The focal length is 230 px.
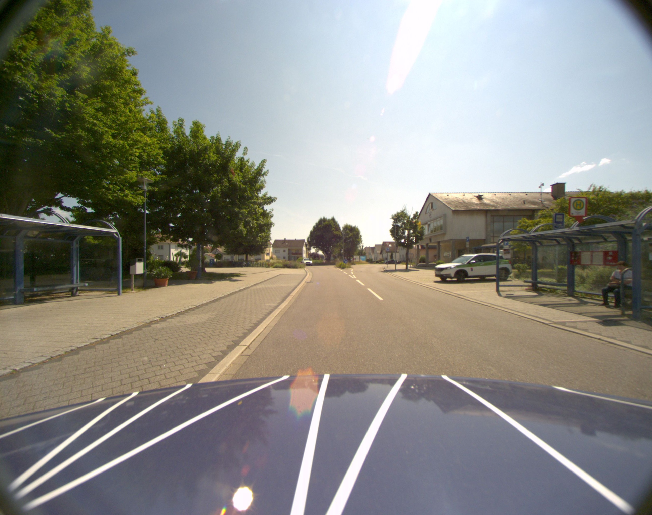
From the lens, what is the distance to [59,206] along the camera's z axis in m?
11.6

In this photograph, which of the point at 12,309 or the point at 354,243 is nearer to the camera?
the point at 12,309

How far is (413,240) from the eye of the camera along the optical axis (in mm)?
28677

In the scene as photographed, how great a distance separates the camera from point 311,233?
52.3m

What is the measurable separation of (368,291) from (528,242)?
6.80m

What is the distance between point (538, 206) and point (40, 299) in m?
41.9

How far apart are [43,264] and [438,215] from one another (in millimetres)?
37122

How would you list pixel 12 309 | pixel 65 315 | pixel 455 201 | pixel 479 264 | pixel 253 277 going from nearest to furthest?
pixel 65 315
pixel 12 309
pixel 479 264
pixel 253 277
pixel 455 201

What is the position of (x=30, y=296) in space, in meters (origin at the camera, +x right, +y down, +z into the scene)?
(-8.49, 1.03, 6.54)

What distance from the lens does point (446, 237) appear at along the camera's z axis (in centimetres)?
3025

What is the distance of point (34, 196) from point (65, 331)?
6.87 m

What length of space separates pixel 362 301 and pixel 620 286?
6681 millimetres

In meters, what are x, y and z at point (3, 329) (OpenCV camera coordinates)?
(-6.73, 1.44, 4.76)

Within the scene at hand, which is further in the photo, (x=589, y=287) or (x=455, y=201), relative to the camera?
(x=455, y=201)

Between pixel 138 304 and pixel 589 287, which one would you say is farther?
pixel 589 287

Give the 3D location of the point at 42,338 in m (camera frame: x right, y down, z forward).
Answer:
(-5.35, 1.48, 4.30)

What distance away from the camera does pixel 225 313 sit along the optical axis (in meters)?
6.75

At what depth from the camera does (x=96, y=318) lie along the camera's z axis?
565 centimetres

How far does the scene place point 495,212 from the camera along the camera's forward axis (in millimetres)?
28751

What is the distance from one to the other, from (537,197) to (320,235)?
3573 centimetres

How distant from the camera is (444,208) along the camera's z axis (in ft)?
101

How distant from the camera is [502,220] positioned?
28932 mm

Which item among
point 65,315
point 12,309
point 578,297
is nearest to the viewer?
point 65,315
